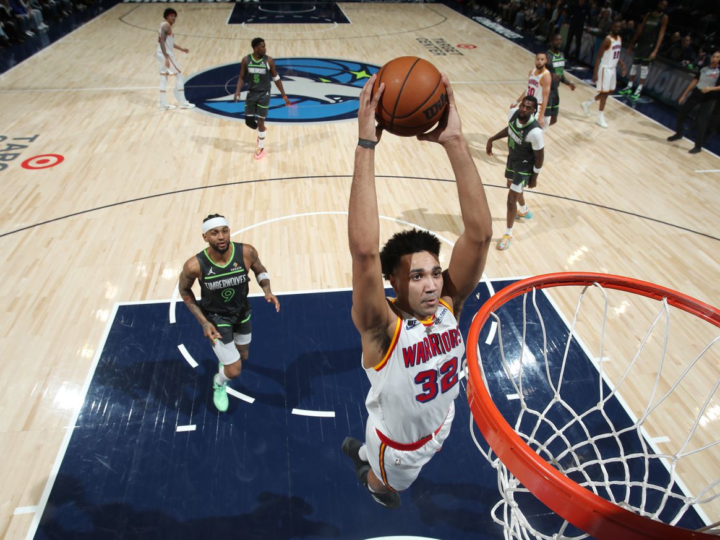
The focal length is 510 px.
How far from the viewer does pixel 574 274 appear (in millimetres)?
3044

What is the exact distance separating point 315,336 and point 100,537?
2304 mm

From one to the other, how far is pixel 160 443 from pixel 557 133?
8.82m

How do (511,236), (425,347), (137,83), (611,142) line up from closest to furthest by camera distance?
(425,347) → (511,236) → (611,142) → (137,83)

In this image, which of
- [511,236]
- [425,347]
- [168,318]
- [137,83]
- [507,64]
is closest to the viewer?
[425,347]

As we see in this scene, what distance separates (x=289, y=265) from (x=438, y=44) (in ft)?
40.5

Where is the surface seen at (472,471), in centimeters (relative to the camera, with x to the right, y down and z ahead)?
(85, 151, 378)

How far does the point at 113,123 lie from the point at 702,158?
35.6ft

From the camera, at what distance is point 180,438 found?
158 inches

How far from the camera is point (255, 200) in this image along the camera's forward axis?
23.9 ft

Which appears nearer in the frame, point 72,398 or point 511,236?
point 72,398

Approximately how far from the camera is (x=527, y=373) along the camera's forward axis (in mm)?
4582

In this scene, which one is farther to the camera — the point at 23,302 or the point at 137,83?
the point at 137,83

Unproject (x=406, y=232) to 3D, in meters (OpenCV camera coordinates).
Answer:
(0.22, -0.18, 2.42)

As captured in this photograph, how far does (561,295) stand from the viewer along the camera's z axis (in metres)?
5.57

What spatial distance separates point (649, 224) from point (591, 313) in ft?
8.11

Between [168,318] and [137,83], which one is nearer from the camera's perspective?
[168,318]

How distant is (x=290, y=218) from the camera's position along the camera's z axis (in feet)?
22.5

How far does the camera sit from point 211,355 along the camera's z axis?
15.4ft

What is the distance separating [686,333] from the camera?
16.6 ft

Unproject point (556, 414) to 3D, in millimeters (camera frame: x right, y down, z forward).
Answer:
(1653, 1218, 4222)

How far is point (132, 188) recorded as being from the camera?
7584 mm

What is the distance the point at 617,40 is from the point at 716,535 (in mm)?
9930
